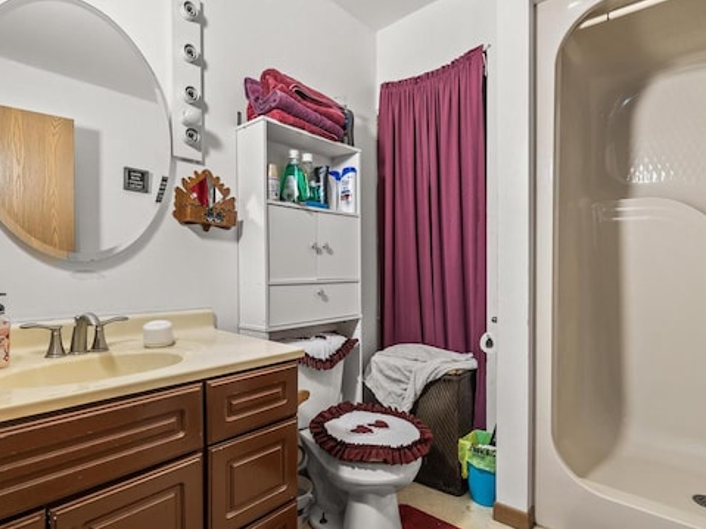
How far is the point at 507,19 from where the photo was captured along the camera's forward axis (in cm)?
162

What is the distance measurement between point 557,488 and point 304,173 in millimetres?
1632

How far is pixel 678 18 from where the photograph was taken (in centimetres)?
164

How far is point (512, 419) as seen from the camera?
1609mm

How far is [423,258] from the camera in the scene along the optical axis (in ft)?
7.15

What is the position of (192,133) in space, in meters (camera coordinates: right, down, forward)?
(-0.60, -0.49, 1.61)

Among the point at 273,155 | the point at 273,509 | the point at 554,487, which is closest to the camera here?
the point at 273,509

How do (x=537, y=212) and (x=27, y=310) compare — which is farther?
(x=537, y=212)

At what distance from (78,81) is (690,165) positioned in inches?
94.2

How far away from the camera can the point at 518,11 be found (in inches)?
62.5

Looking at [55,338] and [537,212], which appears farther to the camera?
[537,212]

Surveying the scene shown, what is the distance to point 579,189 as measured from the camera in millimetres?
1810

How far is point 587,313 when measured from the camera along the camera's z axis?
6.06 feet

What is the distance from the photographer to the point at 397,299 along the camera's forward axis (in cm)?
229

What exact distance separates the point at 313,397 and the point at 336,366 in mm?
177

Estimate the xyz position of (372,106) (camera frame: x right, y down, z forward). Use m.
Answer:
(0.11, -0.90, 2.44)

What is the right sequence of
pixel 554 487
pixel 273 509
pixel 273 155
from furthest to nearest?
pixel 273 155 > pixel 554 487 > pixel 273 509

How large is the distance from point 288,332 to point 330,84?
129 centimetres

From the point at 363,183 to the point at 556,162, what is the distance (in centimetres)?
103

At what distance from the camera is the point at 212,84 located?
1691 mm

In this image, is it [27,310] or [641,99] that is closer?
[27,310]

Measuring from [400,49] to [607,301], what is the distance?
1.73 metres

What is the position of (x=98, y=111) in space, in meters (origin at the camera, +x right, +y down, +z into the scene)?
(-0.82, -0.49, 1.41)
